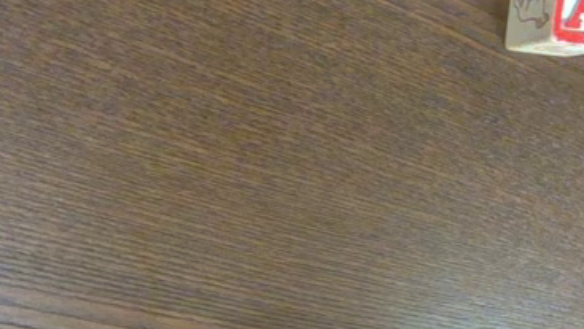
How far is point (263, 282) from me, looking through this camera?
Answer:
It's 20.7 cm away.
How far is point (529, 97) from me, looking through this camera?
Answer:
It's 21.8 cm away.
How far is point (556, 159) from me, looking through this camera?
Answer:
It's 22.3 cm away.
